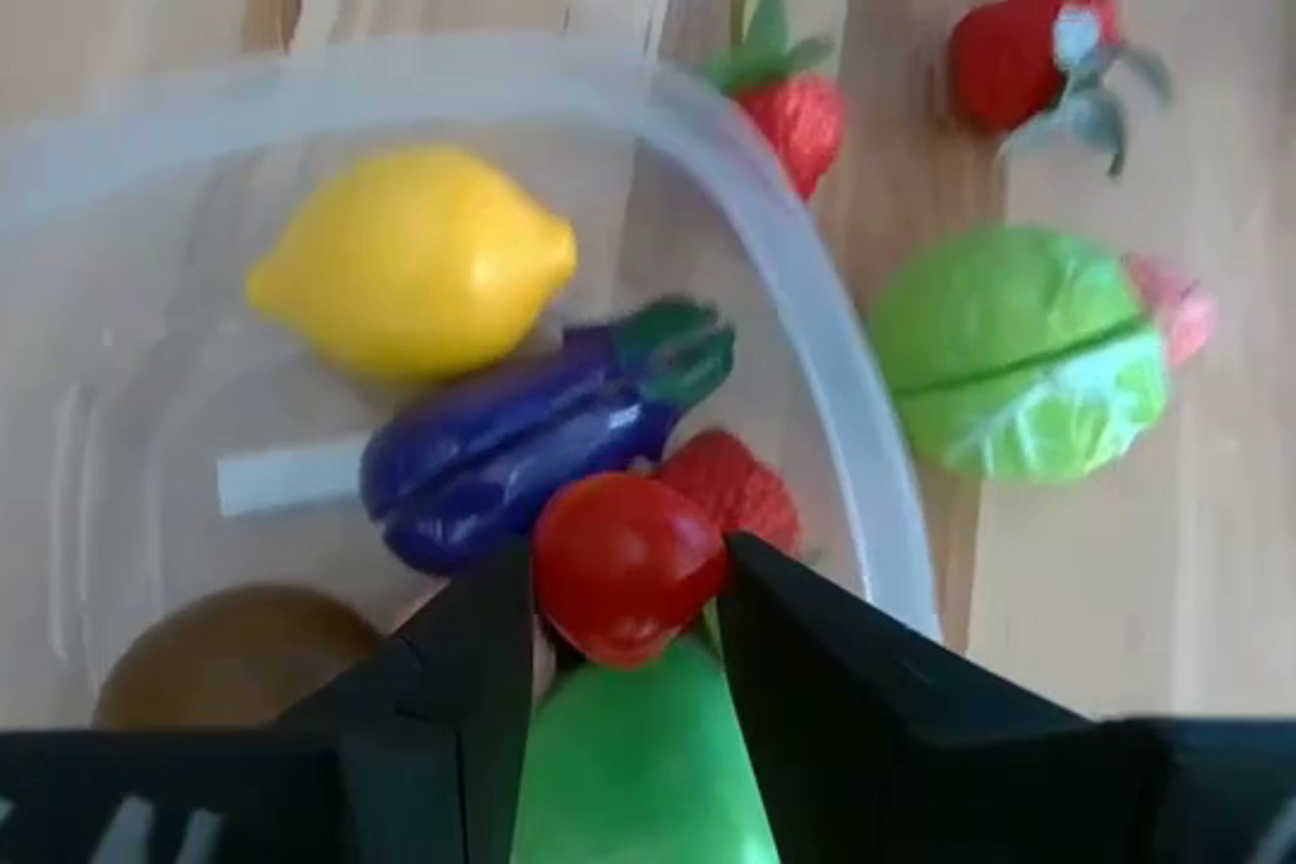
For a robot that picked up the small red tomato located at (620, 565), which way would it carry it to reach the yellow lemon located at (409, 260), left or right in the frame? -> left
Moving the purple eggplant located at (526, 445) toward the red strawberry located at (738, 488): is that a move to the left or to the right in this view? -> right
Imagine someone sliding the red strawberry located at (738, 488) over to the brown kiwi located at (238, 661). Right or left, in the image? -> left
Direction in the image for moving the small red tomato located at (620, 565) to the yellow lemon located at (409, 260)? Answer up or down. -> up
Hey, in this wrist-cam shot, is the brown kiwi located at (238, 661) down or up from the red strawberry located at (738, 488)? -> down
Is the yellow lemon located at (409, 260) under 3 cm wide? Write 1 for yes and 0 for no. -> 0
